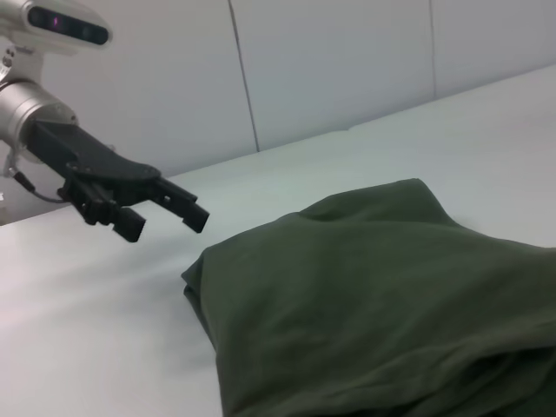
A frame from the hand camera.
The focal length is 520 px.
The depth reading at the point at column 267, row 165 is 31 inches.
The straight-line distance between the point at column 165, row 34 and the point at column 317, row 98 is 11 inches.
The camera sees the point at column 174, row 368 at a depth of 14 inches.
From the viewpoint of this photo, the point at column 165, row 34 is 31 inches away.
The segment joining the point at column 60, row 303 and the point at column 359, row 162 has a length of 16 inches.
